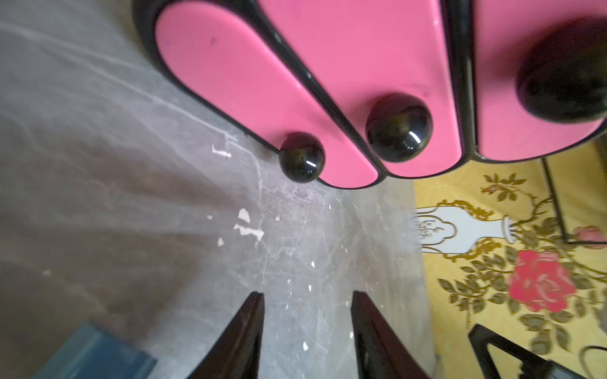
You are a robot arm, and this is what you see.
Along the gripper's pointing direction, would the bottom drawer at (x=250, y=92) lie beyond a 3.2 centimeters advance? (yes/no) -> Yes.
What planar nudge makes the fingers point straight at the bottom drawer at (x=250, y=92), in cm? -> Slide 2.8 centimeters left and 7.9 centimeters up.
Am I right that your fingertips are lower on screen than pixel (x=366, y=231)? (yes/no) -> Yes.
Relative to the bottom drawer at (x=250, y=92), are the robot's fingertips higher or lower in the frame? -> The robot's fingertips are lower in the frame.
